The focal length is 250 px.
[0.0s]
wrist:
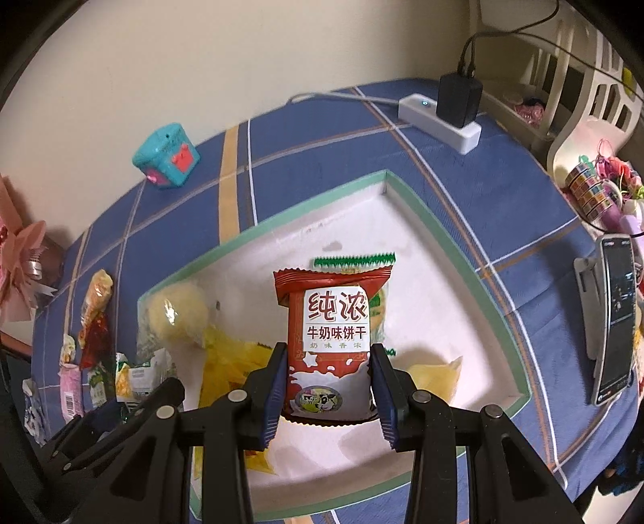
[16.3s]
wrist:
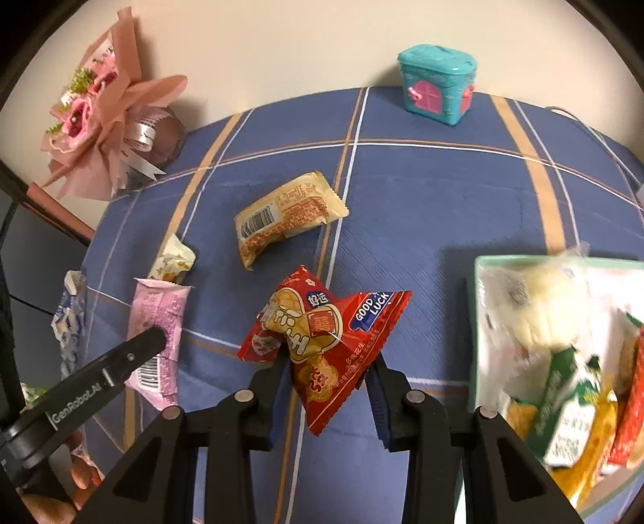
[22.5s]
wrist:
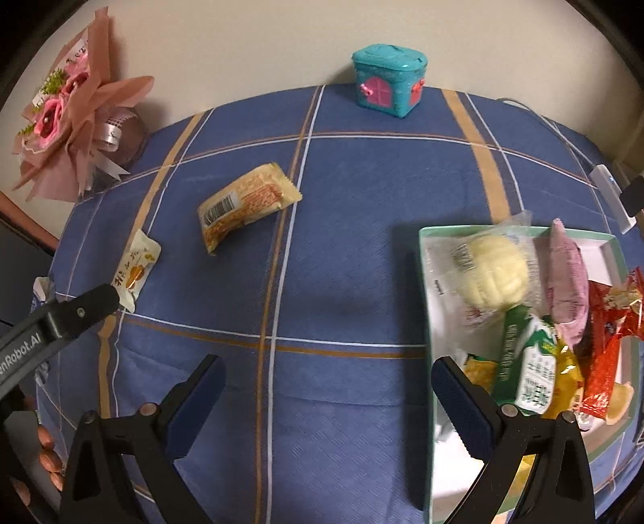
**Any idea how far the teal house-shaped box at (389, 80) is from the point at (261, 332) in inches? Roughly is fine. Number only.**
12

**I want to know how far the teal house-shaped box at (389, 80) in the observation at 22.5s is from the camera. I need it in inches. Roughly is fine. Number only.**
8

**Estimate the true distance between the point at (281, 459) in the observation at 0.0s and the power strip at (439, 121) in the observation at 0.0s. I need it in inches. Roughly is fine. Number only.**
16

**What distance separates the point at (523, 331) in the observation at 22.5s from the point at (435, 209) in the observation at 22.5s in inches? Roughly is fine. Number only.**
5

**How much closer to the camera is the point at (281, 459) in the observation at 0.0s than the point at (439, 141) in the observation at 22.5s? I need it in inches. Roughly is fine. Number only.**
3

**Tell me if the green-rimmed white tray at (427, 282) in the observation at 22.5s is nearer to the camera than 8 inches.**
Yep

